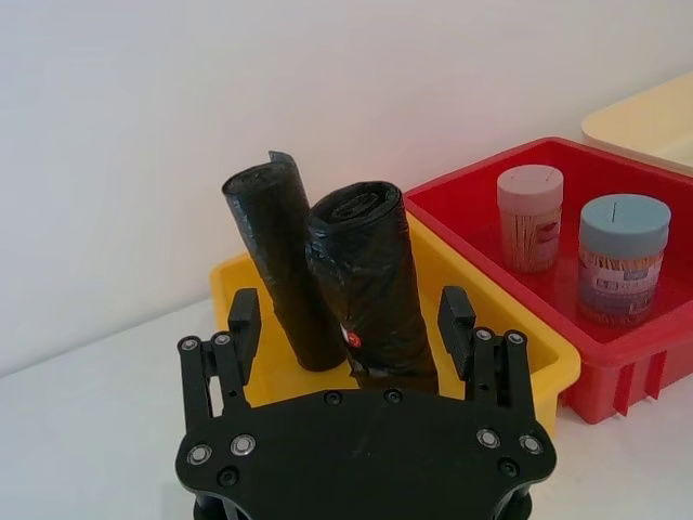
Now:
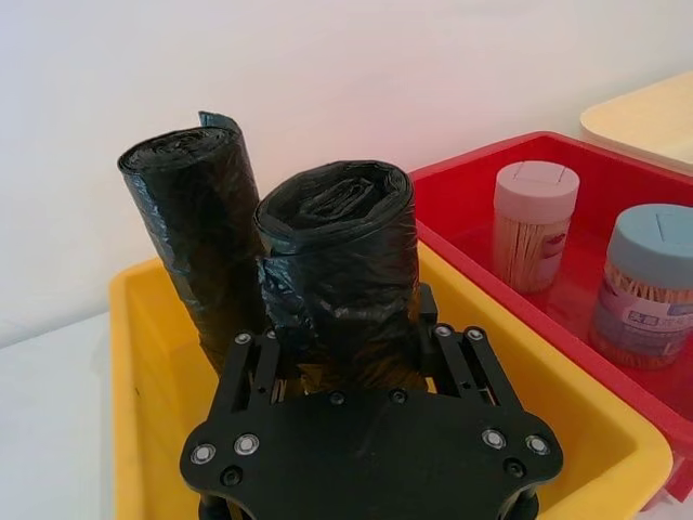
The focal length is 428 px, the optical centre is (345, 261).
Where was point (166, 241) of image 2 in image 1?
[251, 237]
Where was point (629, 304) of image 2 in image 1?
[595, 274]
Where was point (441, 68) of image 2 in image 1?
[456, 93]
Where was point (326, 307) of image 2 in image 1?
[347, 266]
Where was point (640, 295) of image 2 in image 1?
[601, 265]
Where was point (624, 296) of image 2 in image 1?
[591, 267]
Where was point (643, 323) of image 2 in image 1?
[607, 288]
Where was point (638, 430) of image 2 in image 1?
[563, 348]
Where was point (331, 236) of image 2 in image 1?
[346, 226]
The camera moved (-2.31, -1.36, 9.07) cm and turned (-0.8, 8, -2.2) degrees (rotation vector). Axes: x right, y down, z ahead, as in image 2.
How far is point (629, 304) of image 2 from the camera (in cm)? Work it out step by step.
In image 1: (595, 274)
Lens distortion: small
With the camera's turn undone = (595, 274) rotated by (0.8, -8, 2.2) degrees = (520, 275)
Parallax in x = 520 − 629 = -109 px
Pixels from centre = 520 − 345 = 175 px
Depth = (focal length × move right − pixels from centre × move ahead) ÷ parallax = (428 × (-2.31) − 175 × 9.07) ÷ (-109) = (-988.68 − 1587.25) ÷ (-109) = -2575.93 ÷ (-109) = 23.6 cm
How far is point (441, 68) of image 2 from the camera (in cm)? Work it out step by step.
In image 1: (456, 93)
Lens distortion: small
With the camera's turn undone = (456, 93) rotated by (0.8, -8, 2.2) degrees = (401, 94)
Parallax in x = 401 − 441 = -40 px
Pixels from centre = 401 − 345 = 56 px
Depth = (focal length × move right − pixels from centre × move ahead) ÷ parallax = (428 × (-2.31) − 56 × 9.07) ÷ (-40) = (-988.68 − 507.92) ÷ (-40) = -1496.6 ÷ (-40) = 37.4 cm
